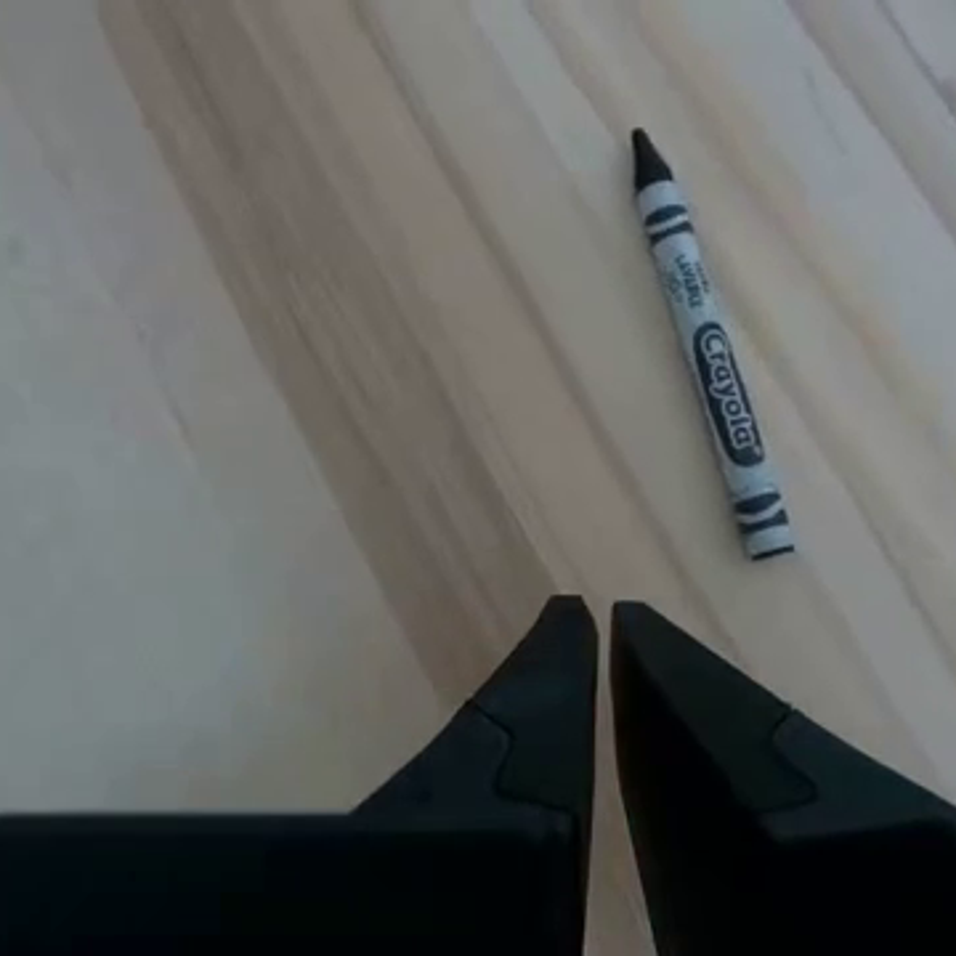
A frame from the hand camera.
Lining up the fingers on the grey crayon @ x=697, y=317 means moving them 2cm right and 3cm up.
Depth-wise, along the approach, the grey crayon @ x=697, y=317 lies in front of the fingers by 7cm.
